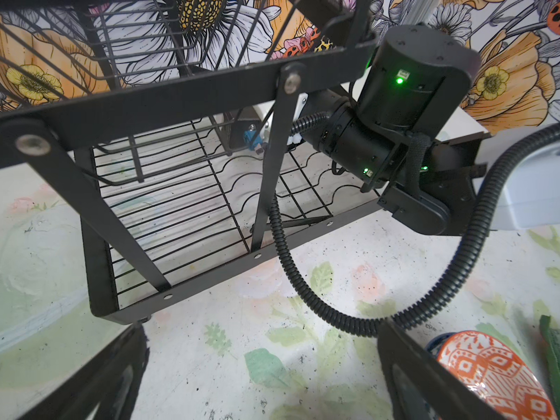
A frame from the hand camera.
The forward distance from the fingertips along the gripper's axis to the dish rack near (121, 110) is 2.8 cm.
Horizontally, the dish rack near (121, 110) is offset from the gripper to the left.
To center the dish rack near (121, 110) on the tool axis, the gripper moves 4.9 cm left and 7.8 cm up.
